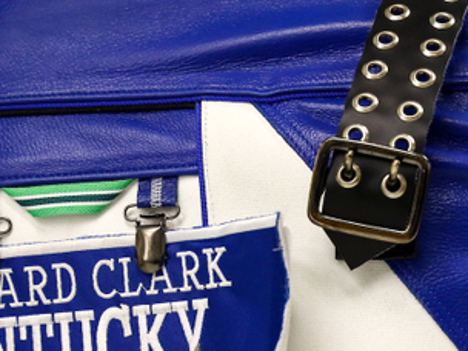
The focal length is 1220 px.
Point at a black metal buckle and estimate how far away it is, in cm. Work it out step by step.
Pixel: (362, 225)
Opposite edges: (313, 176), (422, 203)
Span in pixels = sqrt((422 - 313)^2 + (203 - 176)^2) = 112 px
Real span ≈ 5.7 cm
Depth = focal length * real span / span in pixels = 1220 * 5.7 / 112 = 62.1 cm
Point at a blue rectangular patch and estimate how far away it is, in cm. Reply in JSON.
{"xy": [39, 350], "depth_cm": 64.7}
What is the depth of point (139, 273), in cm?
63.9
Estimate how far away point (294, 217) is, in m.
0.64
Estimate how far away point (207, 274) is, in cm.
63.4
